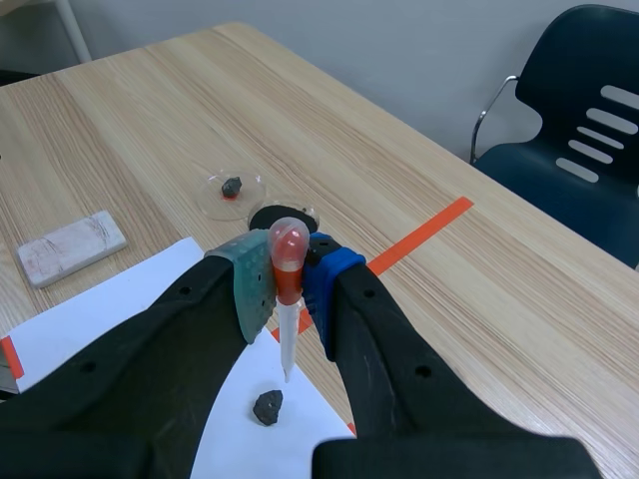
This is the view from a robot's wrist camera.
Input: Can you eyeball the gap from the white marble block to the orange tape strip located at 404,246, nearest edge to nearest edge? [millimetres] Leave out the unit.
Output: 282
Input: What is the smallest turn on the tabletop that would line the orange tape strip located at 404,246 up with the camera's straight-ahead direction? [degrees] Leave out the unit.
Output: 48
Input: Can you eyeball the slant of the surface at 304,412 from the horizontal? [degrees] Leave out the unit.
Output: 0
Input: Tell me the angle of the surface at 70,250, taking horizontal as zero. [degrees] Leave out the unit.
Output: 2
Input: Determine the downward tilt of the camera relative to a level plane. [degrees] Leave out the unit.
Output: 52
